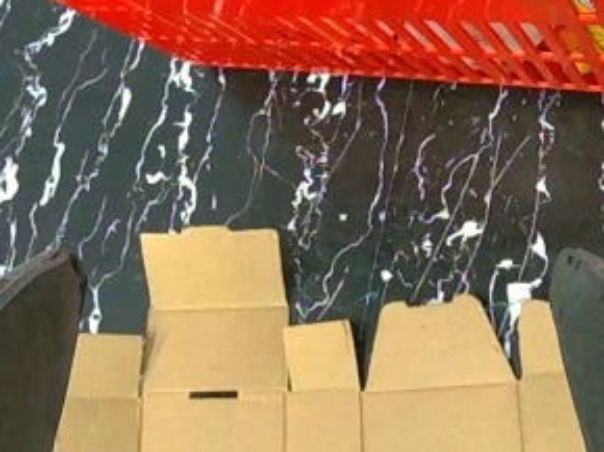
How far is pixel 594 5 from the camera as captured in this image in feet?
1.024

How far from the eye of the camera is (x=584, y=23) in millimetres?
336

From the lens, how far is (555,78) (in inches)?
16.41

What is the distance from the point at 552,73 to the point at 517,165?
62 mm

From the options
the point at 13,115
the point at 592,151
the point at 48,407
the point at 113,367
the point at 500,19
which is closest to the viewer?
the point at 48,407

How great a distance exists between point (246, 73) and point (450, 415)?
0.909 ft

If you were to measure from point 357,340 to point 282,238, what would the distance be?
86 millimetres

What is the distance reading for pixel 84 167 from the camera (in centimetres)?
63.7

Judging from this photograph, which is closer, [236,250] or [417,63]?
[417,63]

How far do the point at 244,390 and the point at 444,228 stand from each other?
158 mm

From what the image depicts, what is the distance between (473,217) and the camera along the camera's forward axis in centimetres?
45.9

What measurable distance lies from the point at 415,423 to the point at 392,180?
5.61 inches

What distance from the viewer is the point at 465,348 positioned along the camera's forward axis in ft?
1.446

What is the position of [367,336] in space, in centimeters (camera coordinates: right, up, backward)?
(3.8, -6.3, -47.5)

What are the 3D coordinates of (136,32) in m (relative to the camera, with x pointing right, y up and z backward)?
(-0.108, 0.127, -0.529)

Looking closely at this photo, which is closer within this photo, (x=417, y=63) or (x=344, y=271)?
(x=417, y=63)

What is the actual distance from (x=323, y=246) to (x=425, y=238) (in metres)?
0.068

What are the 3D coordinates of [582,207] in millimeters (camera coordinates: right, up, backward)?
(149, 10, -429)

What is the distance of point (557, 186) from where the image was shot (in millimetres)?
439

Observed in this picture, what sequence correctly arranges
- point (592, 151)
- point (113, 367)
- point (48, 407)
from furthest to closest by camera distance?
point (113, 367) > point (592, 151) > point (48, 407)

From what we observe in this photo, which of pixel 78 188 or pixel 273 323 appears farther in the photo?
pixel 78 188

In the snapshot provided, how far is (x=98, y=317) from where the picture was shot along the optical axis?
1.929 feet

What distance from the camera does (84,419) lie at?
55.0 cm
